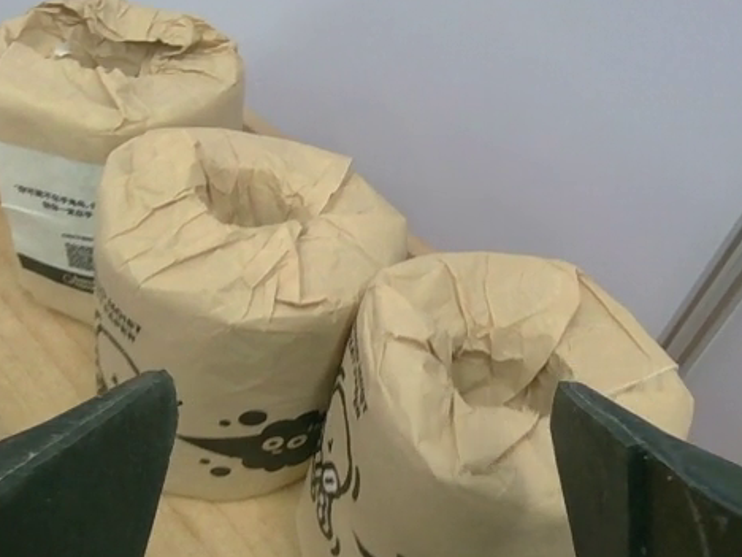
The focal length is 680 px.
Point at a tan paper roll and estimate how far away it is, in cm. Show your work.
Pixel: (107, 70)
Endpoints: (8, 220), (170, 12)
Span in the image = √((170 - 8)² + (220 - 12)²) = 264 px
Physical span ≈ 11.6 cm
Depth = focal length · physical span / span in the image = 680 · 11.6 / 264 = 29.9 cm
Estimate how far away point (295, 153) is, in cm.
25.7
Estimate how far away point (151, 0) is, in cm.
47.0
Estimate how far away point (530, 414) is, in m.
0.19
